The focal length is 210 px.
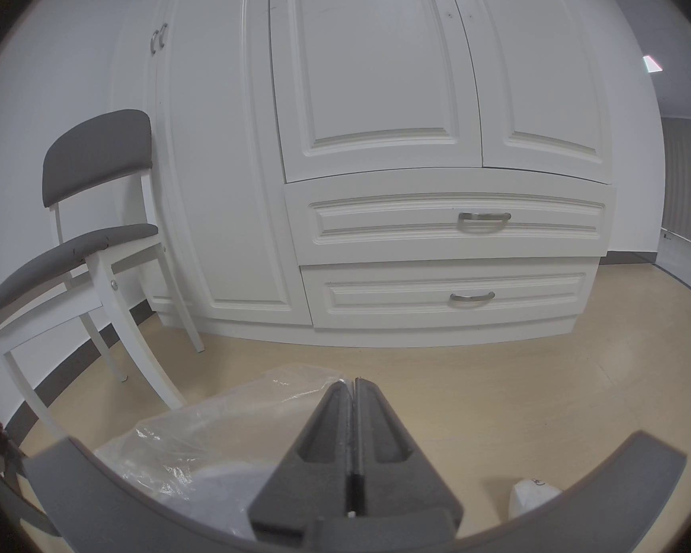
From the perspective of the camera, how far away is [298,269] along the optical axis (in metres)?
0.484

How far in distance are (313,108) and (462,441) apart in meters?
0.691

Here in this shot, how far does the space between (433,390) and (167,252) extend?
860 mm

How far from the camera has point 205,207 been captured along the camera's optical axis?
1.516 ft

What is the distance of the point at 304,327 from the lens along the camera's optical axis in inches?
22.48

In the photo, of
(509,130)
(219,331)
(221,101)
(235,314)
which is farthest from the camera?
(219,331)

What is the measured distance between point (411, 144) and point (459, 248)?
221 millimetres

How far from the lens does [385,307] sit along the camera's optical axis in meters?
0.486

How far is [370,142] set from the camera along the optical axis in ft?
1.134

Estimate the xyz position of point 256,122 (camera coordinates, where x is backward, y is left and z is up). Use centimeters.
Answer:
(-35.7, 19.0, 32.5)

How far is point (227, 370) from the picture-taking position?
0.522 meters

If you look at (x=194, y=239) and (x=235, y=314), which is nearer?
(x=194, y=239)

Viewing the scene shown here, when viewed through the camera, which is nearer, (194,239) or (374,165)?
(374,165)

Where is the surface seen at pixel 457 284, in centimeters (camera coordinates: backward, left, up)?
(-42.6, -25.0, -1.8)

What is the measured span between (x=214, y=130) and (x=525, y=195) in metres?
0.686

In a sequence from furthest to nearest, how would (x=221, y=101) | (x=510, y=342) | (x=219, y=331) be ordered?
(x=219, y=331), (x=510, y=342), (x=221, y=101)

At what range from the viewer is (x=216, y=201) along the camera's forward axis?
1.478 ft

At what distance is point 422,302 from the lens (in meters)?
0.459

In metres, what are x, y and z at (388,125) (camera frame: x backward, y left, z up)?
(-0.326, -0.078, 0.277)

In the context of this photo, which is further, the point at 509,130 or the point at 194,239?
the point at 194,239

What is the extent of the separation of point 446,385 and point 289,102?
0.690 m

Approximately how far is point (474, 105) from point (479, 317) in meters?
0.462

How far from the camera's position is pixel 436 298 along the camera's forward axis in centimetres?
44.8
